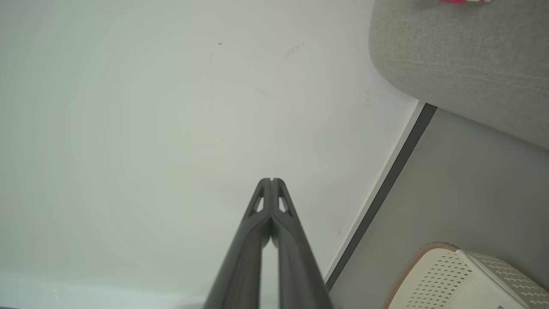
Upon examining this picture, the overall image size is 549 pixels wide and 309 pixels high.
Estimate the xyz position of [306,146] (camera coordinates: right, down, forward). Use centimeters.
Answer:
(10.6, -7.1, 60.7)

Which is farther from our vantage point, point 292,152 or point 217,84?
point 292,152

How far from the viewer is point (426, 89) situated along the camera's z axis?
0.876 ft

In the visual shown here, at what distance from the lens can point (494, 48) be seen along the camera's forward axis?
0.502 feet

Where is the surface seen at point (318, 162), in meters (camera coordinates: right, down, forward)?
(0.147, -0.028, 0.634)

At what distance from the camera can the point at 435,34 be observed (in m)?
0.205

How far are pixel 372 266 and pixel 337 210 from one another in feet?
0.772

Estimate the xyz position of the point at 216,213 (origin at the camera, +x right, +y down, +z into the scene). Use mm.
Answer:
(-184, 141, 712)

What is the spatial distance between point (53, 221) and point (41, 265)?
288 millimetres

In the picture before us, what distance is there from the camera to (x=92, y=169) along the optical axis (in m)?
0.603

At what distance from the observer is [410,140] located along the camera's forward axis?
0.602 metres

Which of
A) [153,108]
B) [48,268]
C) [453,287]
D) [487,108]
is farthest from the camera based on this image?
[48,268]

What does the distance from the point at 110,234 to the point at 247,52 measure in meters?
0.764

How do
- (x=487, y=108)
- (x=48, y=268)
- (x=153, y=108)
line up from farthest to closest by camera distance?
(x=48, y=268), (x=153, y=108), (x=487, y=108)

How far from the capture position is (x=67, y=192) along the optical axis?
0.635 metres

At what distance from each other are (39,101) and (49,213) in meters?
0.393

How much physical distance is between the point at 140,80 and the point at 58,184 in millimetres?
438

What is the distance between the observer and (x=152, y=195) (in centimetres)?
66.3

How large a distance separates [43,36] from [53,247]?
0.731m

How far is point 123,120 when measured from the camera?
541 mm

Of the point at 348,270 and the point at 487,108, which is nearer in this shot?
the point at 487,108

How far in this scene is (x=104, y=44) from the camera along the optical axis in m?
0.452
